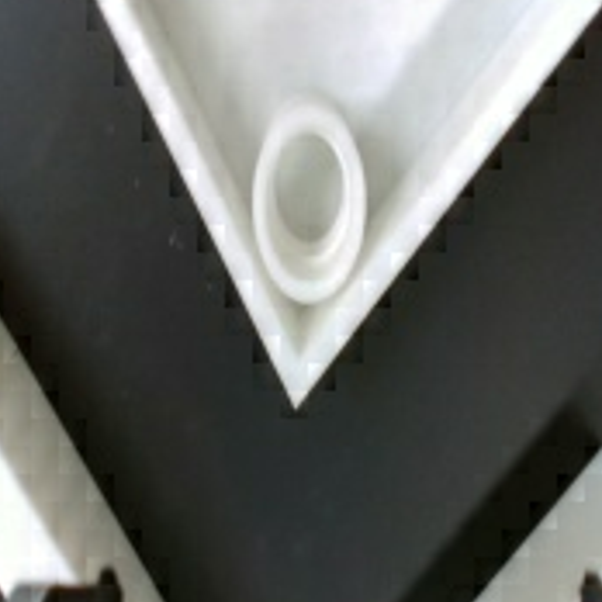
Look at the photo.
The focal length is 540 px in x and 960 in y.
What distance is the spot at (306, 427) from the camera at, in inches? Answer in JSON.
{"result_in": 8}
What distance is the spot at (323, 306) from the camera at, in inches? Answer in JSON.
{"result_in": 6}
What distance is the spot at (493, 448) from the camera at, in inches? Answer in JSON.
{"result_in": 8}
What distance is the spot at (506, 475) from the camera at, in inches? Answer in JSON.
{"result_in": 8}
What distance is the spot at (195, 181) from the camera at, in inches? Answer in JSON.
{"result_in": 6}
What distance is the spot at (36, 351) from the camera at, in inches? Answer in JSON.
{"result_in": 7}
